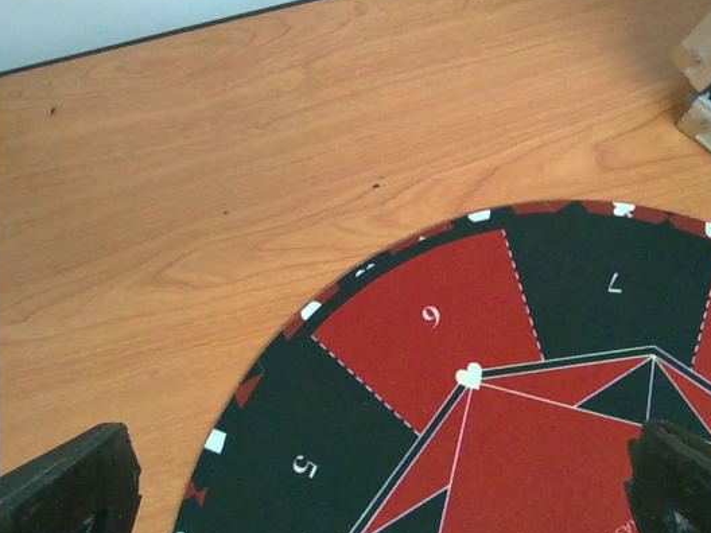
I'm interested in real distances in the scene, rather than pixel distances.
The vector from the spot at (426,279) to the spot at (702,483) has a length of 26.5 cm.
Along the camera's viewing axis, the spot at (16,35) is 40.6 cm out.
The spot at (702,483) and the spot at (66,366) differ in depth, and the closer of them is the spot at (702,483).
Relative to the camera, the spot at (470,49) sits at a depth of 39.8 cm.
The distance from the camera to the spot at (426,279) is 33.6 cm.
